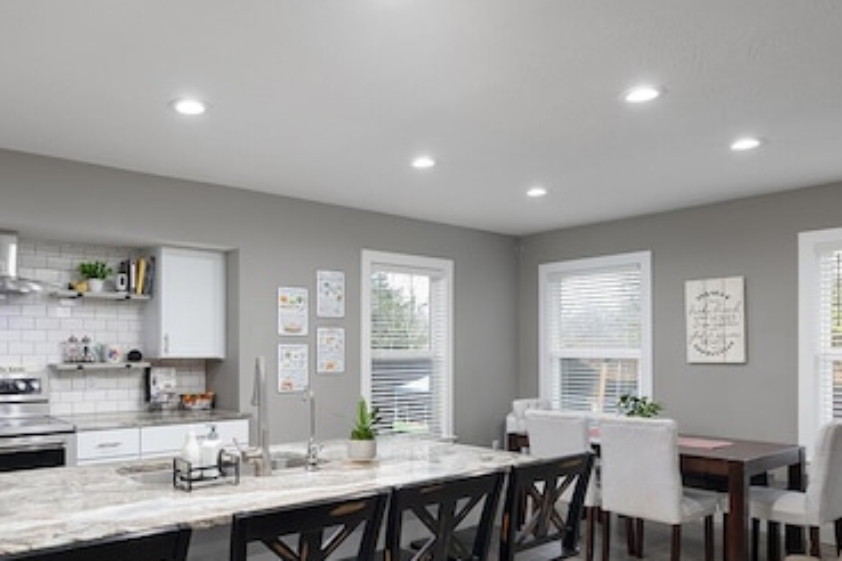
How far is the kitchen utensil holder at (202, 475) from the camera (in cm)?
225.4
